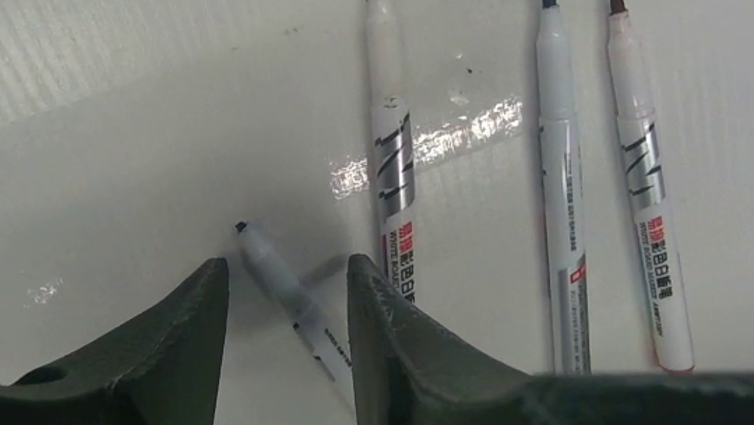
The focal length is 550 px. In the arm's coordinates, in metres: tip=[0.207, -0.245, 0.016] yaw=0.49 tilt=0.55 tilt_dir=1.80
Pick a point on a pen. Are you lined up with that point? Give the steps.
Pen: pixel (637, 129)
Where the gripper would land: (286, 263)
Error right in the picture ≈ 0.098 m
Error up in the picture ≈ 0.035 m
Picture right, in the arm's axes = (cos(yaw), sin(yaw)) = (cos(0.49), sin(0.49)) = (0.882, 0.471)
Picture up, in the arm's axes = (-sin(yaw), cos(yaw)) = (-0.471, 0.882)
Move = error right × picture right + error up × picture up = 0.098 × (0.882, 0.471) + 0.035 × (-0.471, 0.882) = (0.070, 0.077) m
Target = tip + move = (0.207, -0.245) + (0.070, 0.077) = (0.277, -0.168) m
Distance to move = √(0.070² + 0.077²) = 0.104 m
Lined up (within 0.02 m)? 0.104 ≥ 0.02, so no
